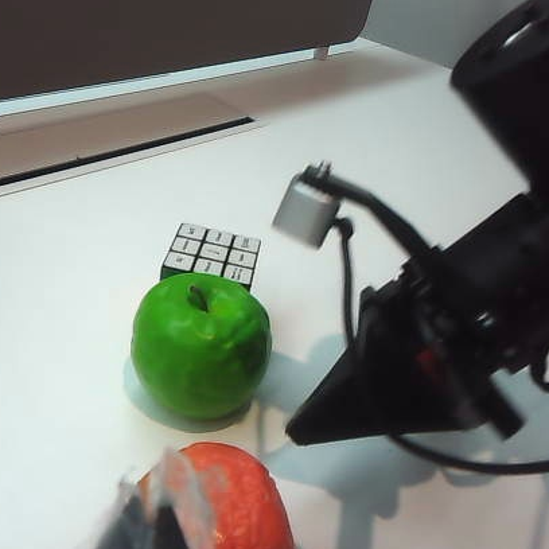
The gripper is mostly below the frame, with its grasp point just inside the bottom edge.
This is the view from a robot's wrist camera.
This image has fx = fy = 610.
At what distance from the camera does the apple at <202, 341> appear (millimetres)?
I'd estimate 316mm.
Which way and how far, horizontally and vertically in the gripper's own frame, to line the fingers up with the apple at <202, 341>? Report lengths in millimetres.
Move 5mm right and 102mm down.
